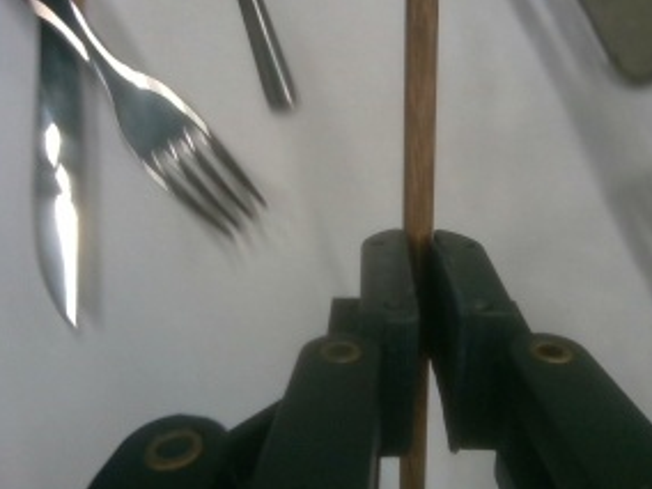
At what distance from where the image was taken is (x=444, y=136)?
17.1cm

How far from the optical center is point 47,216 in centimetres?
16.9

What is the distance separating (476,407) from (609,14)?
16.0 centimetres

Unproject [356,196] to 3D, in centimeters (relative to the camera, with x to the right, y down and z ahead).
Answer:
(1.1, -1.6, 16.8)

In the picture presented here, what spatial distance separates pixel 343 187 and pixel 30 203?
101 mm

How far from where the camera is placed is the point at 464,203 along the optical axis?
166 millimetres

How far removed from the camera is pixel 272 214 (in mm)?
167

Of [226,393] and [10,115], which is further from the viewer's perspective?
[10,115]

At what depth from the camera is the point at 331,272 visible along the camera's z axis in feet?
0.53

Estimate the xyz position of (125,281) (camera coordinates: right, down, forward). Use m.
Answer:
(-0.063, 0.011, 0.164)

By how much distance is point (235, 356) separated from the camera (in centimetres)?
15.8

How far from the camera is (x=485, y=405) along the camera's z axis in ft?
0.23

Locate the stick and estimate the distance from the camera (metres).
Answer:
(418, 99), 0.082 metres

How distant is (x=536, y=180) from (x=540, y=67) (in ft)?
0.14

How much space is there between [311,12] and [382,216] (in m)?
0.08

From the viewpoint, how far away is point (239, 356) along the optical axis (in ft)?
0.52
